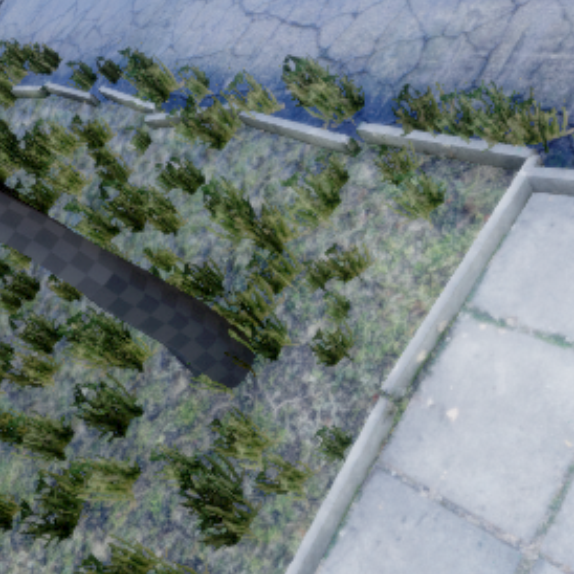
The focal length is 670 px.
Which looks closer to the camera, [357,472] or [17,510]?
[357,472]

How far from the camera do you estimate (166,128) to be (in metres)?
7.12

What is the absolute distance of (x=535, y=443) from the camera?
3131 mm

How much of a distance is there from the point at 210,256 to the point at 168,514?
2079 mm

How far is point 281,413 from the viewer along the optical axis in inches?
167

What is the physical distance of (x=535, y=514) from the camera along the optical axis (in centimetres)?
296

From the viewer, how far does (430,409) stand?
3.59 metres

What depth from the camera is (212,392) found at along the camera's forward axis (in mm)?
4698

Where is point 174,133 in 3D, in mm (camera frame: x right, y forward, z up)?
(-1071, 6965, 1503)

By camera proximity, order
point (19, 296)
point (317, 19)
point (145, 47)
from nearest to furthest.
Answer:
1. point (317, 19)
2. point (19, 296)
3. point (145, 47)

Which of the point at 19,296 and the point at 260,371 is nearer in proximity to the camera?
the point at 260,371

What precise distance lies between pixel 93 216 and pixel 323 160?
2.59 meters

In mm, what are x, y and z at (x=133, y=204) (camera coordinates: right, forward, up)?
(-1348, 6308, 719)

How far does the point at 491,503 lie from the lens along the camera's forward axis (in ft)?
10.2

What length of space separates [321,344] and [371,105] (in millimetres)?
2040

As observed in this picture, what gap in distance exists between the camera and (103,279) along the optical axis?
3.85 meters

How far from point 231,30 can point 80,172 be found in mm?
2178

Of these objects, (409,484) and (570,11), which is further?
(570,11)

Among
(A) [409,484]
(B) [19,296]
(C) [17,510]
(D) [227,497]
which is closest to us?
(A) [409,484]

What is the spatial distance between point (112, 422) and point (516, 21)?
13.4ft

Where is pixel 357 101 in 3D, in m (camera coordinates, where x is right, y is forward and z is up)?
(0.57, 5.26, 1.41)

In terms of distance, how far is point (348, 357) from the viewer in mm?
4074

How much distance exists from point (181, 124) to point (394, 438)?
4014 mm
